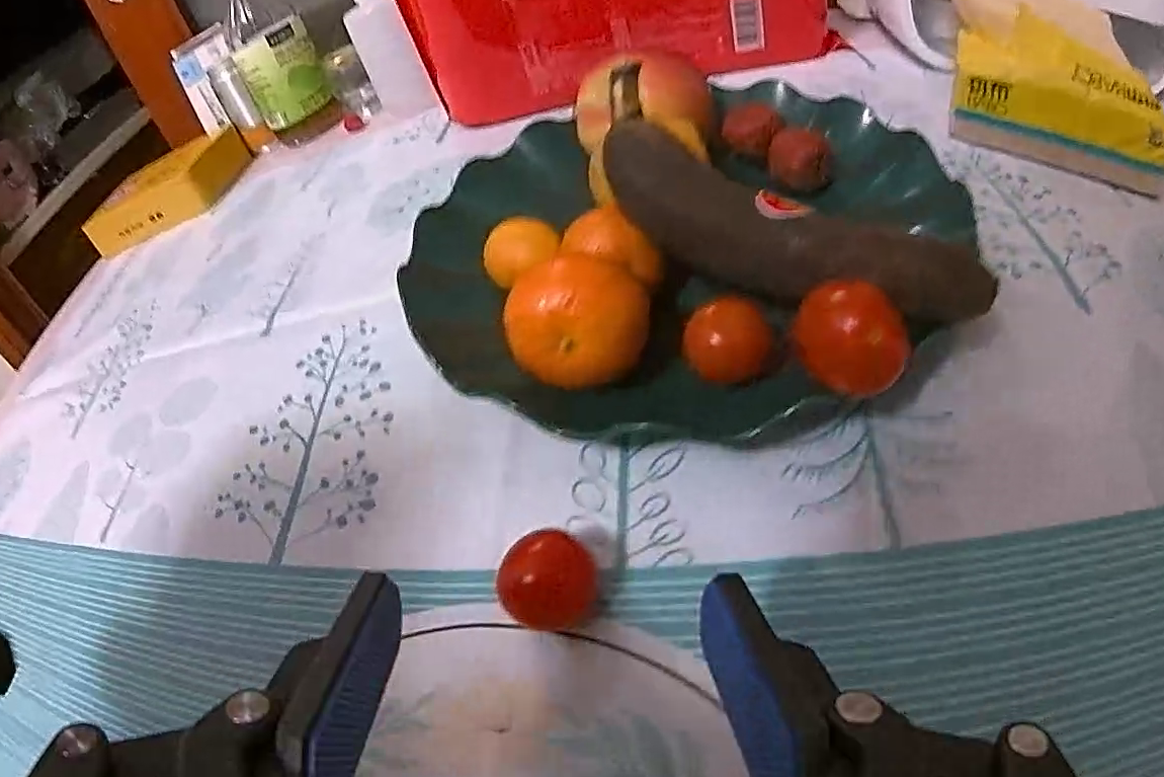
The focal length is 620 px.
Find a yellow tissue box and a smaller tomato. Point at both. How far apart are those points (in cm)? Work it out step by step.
Yellow tissue box: at (173, 189), depth ≈ 46.6 cm
Smaller tomato: at (725, 335), depth ≈ 17.9 cm
Offset across the image ≈ 44.2 cm
Depth offset = 46.6 - 17.9 = 28.7 cm
Straight-line distance = √(offset across the image² + depth offset²) = √(44.2² + 28.7²) = 52.7 cm
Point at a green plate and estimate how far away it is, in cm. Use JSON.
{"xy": [888, 171], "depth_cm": 23.3}
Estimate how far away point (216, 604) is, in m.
0.205
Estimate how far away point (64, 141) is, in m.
1.086
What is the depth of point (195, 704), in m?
0.179
